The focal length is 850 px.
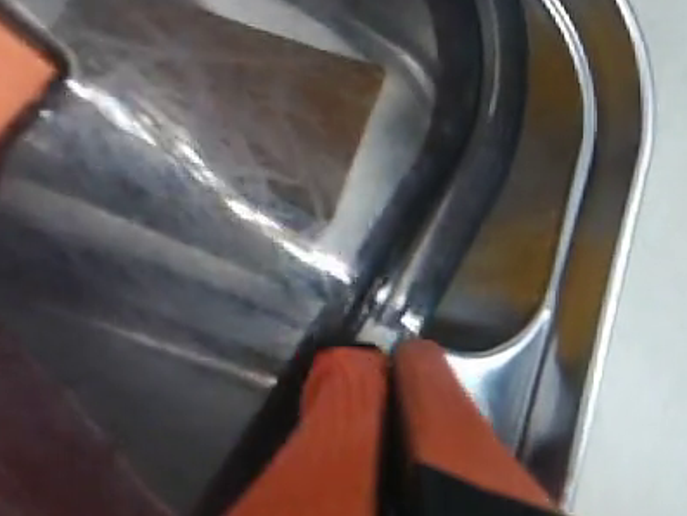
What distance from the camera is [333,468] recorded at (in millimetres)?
86

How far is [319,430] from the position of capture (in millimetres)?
93

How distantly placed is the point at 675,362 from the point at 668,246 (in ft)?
0.116

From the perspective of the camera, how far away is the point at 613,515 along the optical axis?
0.249 m

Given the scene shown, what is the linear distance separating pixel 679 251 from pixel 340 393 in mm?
196

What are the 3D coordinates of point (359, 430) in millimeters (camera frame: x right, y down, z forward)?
(2, 18, 93)

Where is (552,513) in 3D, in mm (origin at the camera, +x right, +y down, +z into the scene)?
(19, 22, 77)

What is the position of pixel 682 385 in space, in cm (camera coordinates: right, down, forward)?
(10.4, 3.9, 26.4)

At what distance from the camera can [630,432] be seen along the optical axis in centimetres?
25.3

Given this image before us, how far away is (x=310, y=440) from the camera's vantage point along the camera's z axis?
0.299ft

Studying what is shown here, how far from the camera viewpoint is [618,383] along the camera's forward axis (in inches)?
9.94

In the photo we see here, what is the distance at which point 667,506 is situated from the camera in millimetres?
258

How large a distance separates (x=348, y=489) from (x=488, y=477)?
0.044 feet

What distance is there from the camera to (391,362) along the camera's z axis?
10.9 centimetres

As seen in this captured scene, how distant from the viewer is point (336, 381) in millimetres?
104
